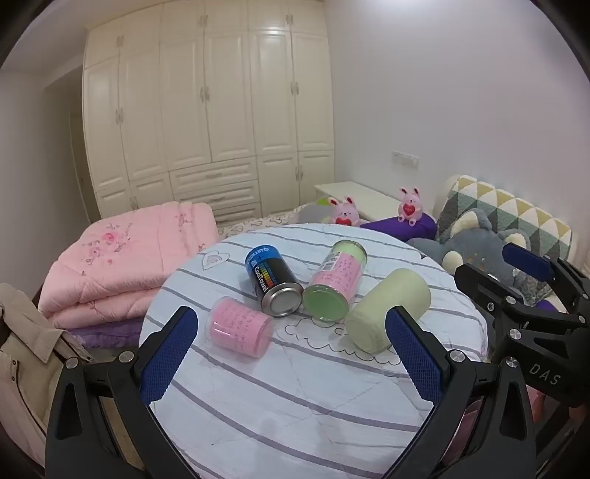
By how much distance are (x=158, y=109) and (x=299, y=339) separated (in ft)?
6.68

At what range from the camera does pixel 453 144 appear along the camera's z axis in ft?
3.02

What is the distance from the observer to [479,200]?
0.72 m

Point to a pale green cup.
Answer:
[387, 308]

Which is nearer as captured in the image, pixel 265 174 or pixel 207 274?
pixel 207 274

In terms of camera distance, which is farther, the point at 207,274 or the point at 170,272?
the point at 170,272

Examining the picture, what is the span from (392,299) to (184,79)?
2107mm

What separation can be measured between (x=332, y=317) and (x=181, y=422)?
238 millimetres

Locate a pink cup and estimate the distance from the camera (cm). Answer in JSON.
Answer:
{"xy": [240, 325], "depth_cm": 24.5}

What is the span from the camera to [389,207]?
1.37m

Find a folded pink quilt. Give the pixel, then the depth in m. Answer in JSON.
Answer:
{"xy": [122, 257], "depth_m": 0.773}

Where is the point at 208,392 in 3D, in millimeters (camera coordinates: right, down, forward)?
(-92, 171, 206)

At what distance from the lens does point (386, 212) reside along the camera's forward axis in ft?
4.23

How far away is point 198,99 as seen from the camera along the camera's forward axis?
1.53m

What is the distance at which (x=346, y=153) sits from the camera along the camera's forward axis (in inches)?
76.99

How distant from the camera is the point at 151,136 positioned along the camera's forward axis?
151.6cm

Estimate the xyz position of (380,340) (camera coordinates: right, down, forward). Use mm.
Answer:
(103, 111, 228)

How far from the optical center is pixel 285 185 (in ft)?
7.06

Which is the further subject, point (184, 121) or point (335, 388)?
point (184, 121)

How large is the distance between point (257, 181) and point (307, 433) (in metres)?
2.04

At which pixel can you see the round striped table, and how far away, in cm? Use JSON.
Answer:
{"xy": [295, 397], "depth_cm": 20.5}
